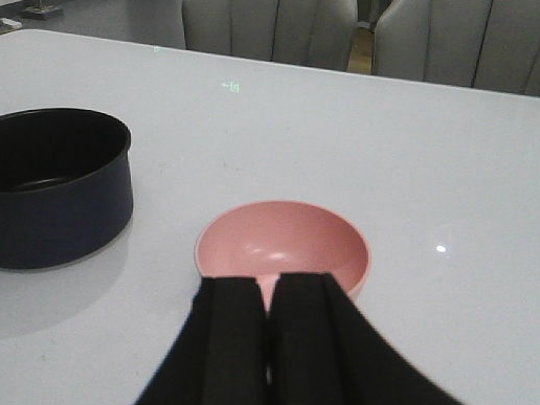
Prompt: In terms of distance to the camera, which is greater: pixel (430,178) or pixel (4,45)?
Response: pixel (4,45)

Prompt: How far from pixel (494,331) is pixel (4,45)?
Response: 991 mm

Prompt: Which is at a greater distance from the camera, pixel (494,331) or pixel (501,245)?
Response: pixel (501,245)

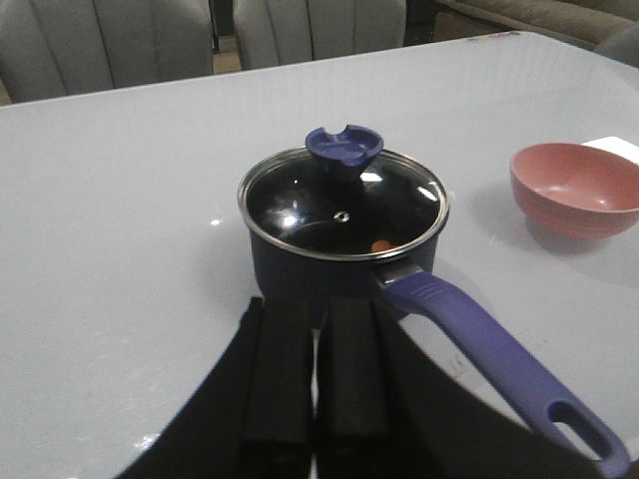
Prompt: In terms of distance to the camera, which is greater: pixel (168,284) or pixel (25,47)?
Response: pixel (25,47)

Prompt: How far from pixel (295,257) is pixel (25,47)?
Response: 1026 mm

Prompt: Which is at a greater distance from the camera, pixel (188,460) or pixel (536,374)?
Response: pixel (536,374)

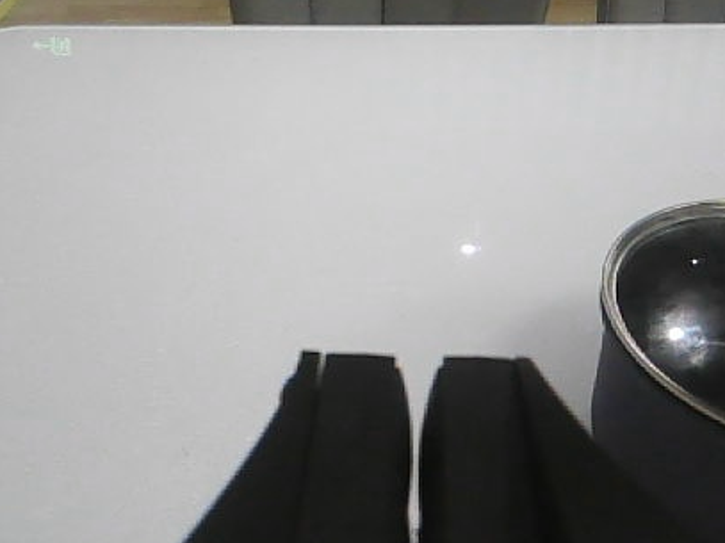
Prompt: In terms of distance to the camera, which is greater: pixel (554,271) or pixel (382,34)?
Response: pixel (382,34)

Prompt: How far from pixel (501,2) is pixel (554,271)?
Response: 790 mm

Prompt: Which is at a greater distance from the camera, pixel (537,453) or pixel (476,364)?
Response: pixel (476,364)

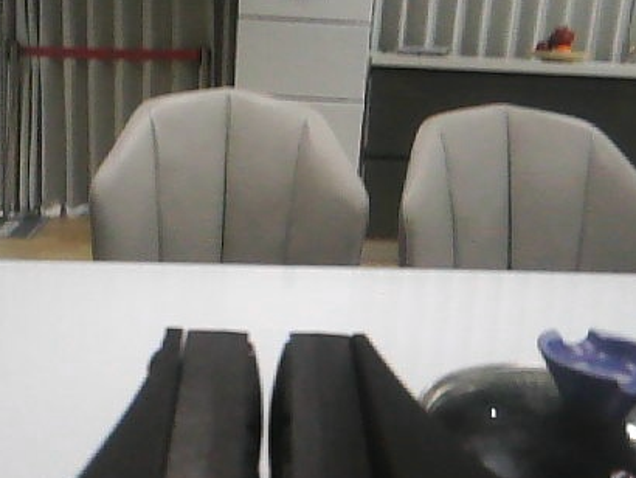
Prompt: In terms of distance to the camera, which is greater: pixel (42,452) or pixel (307,435)?
Response: pixel (42,452)

Prompt: How far from pixel (168,374) is pixel (132,359)?
Response: 583 mm

Prompt: Which is at a greater distance from the camera, pixel (154,162) or pixel (168,374)?
Response: pixel (154,162)

